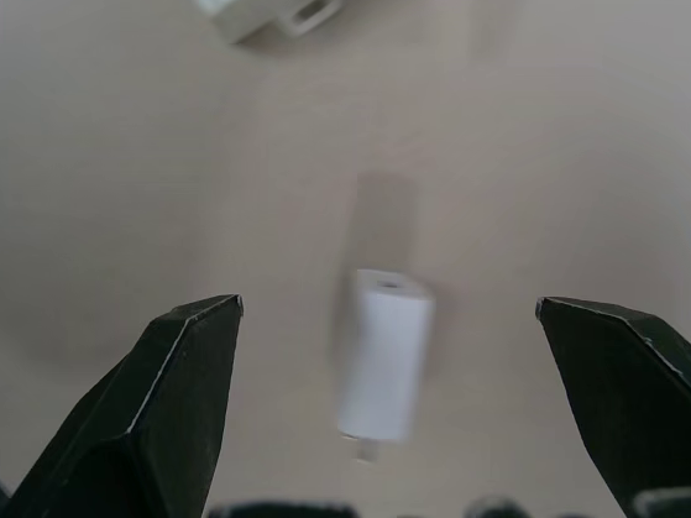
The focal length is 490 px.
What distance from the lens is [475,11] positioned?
15.9 cm

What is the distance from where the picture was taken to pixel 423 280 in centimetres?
17.4

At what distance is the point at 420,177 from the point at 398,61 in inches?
1.52

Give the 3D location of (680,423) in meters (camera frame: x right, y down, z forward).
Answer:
(0.044, 0.022, 0.064)

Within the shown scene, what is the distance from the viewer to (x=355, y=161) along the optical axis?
0.165 metres

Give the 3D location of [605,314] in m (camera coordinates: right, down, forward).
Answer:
(0.043, 0.009, 0.080)

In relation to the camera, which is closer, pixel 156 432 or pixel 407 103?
pixel 156 432

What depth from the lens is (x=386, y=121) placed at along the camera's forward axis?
6.42 inches

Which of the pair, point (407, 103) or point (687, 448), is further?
point (407, 103)

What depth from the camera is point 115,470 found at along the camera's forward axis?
0.059 meters

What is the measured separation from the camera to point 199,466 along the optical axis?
0.074 m

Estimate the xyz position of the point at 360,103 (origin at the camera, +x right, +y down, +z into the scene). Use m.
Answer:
(0.005, -0.051, 0.160)

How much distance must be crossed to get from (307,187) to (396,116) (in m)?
0.038

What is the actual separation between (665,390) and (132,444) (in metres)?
0.070

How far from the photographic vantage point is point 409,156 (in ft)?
0.547

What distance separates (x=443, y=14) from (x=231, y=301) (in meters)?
0.119

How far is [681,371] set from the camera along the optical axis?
0.214 ft

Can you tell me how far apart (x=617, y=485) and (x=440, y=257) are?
105 millimetres

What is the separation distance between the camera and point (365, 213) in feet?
0.555

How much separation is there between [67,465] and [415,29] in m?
0.151

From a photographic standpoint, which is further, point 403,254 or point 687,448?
point 403,254
